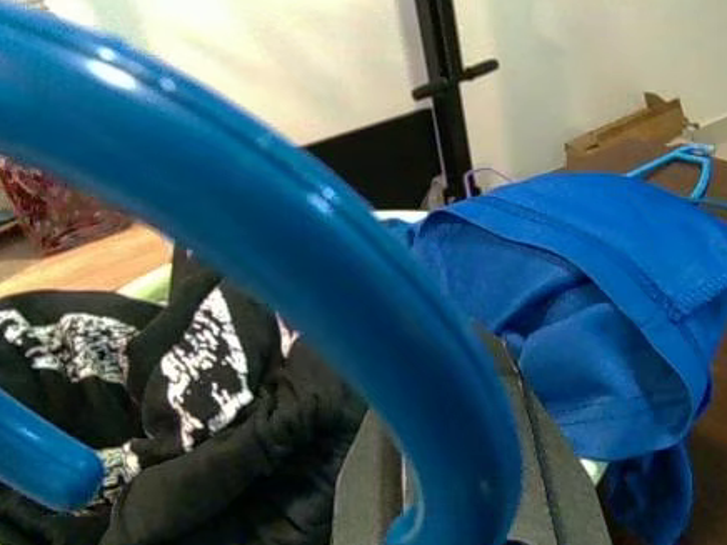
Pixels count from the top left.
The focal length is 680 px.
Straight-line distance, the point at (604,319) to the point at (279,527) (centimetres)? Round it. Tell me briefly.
Close to 14 centimetres.
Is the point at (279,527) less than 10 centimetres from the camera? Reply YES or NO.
NO
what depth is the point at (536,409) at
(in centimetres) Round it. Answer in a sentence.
I'd estimate 9 centimetres.
